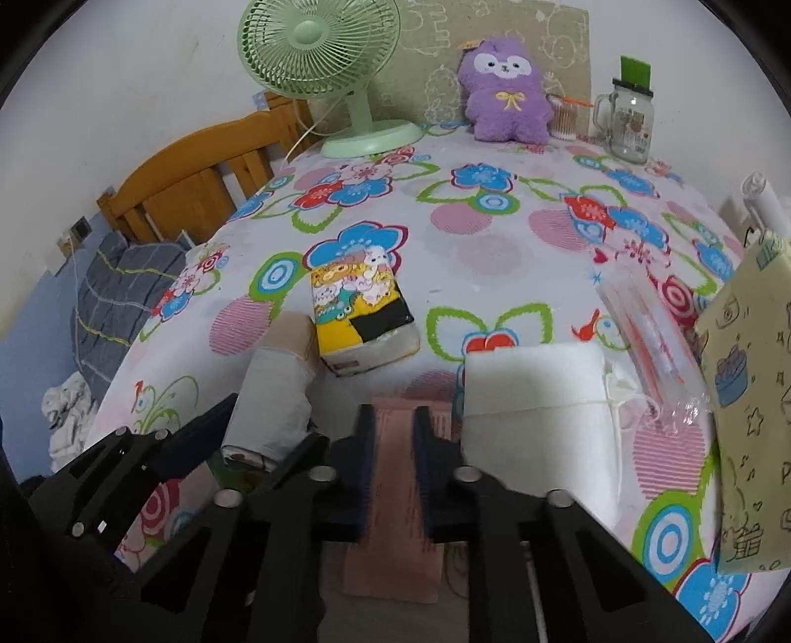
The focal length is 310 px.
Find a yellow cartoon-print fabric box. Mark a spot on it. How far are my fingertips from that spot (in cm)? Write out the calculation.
Where the fingertips would meet: at (395, 423), depth ≈ 12.9 cm
Yellow cartoon-print fabric box: at (366, 329), depth ≈ 15.3 cm
Forward = object depth - fingertip depth = 15.3 - 12.9 = 2.4 cm
Right of the fingertips ≈ -1.4 cm
Down from the fingertips ≈ -4.2 cm
Distance = sqrt(forward^2 + right^2 + down^2) = sqrt(2.4^2 + (-1.4)^2 + (-4.2)^2) = 5.0 cm
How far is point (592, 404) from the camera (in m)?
0.104
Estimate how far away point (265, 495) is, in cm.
6.9
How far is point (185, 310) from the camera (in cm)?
23.7
